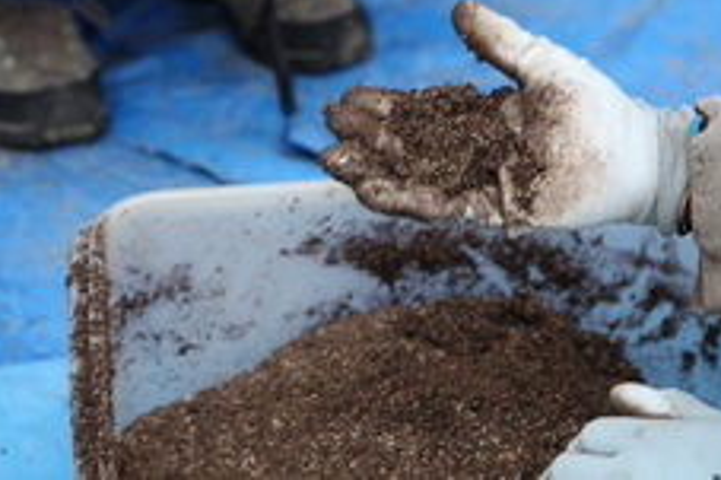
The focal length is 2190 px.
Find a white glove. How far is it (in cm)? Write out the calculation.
Position in the image: (554, 131)
Edge pixels: (328, 125), (687, 154)
Size in pixels = √((687 - 328)² + (154 - 125)²) = 360 px
Actual size ≈ 19.2 cm
Distance from the camera = focal length · actual size / size in pixels = 2190 · 19.2 / 360 = 116.8 cm
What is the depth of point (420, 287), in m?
1.312
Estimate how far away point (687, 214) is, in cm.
118.8
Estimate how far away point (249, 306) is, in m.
1.281
